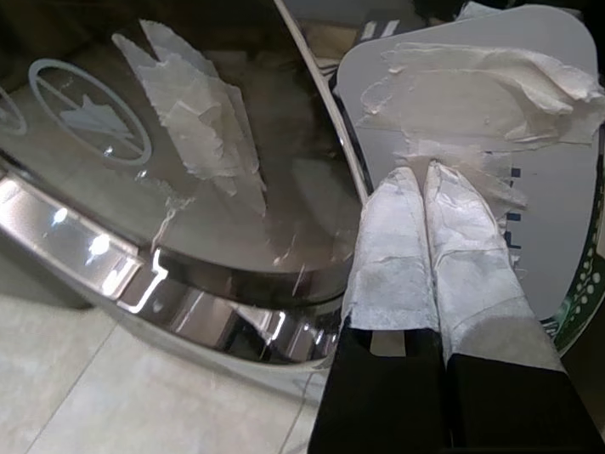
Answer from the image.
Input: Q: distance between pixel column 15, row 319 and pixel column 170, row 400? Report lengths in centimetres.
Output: roughly 35.0 cm
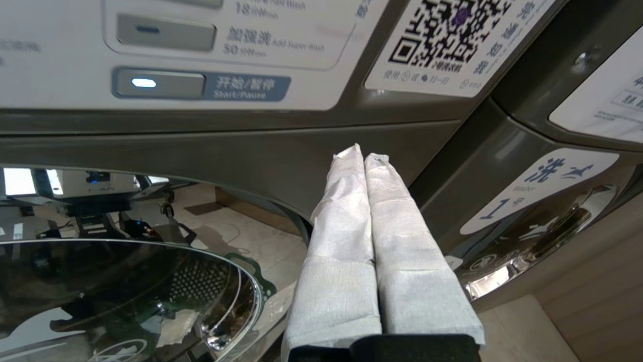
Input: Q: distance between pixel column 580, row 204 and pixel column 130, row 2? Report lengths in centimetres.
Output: roughly 75.7 cm
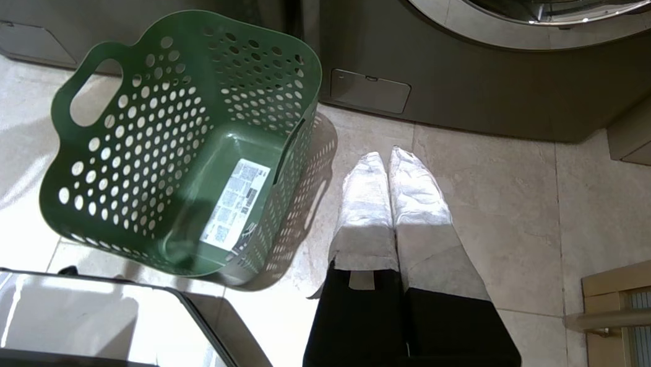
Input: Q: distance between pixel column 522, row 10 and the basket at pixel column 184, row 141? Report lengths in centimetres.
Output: roughly 63.1 cm
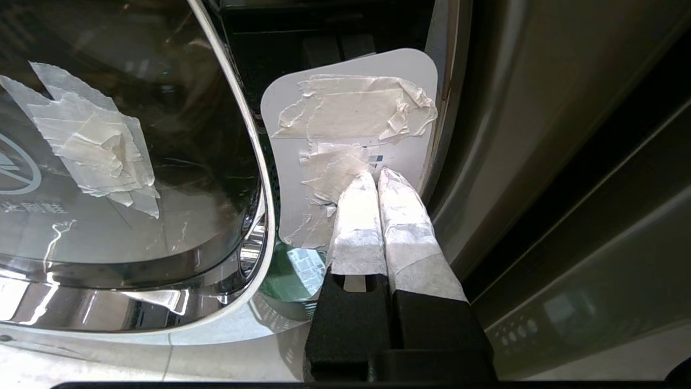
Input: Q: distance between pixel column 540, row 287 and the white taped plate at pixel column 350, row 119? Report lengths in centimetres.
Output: roughly 19.7 cm
